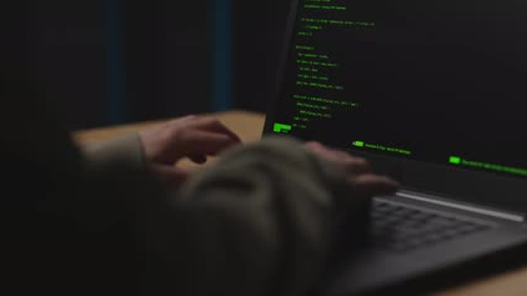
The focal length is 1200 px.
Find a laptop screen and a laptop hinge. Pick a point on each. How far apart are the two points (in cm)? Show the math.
Laptop screen: at (445, 50), depth ≈ 101.5 cm
Laptop hinge: at (465, 206), depth ≈ 96.7 cm
Offset across the image ≈ 12.8 cm
Depth offset = 101.5 − 96.7 = 4.8 cm
Distance = √(offset across the image² + depth offset²) = √(12.8² + 4.8²) = 13.7 cm
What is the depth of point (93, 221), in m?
0.718
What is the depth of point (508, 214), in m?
0.943
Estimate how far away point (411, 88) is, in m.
1.025
